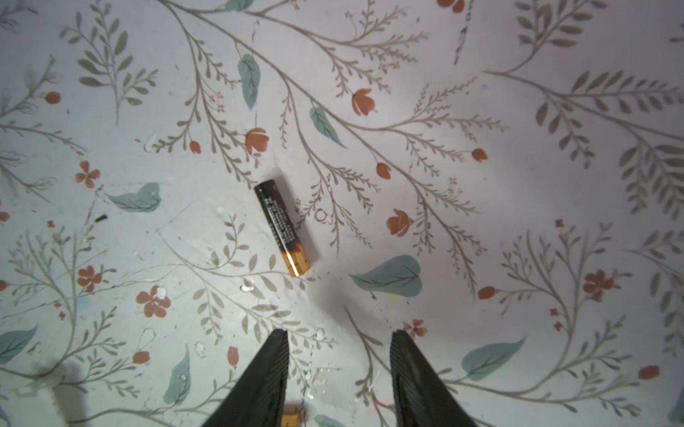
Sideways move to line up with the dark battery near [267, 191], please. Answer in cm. 3.1 to the left
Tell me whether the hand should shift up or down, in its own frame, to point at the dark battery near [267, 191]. up
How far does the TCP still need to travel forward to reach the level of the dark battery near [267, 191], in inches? 1.5
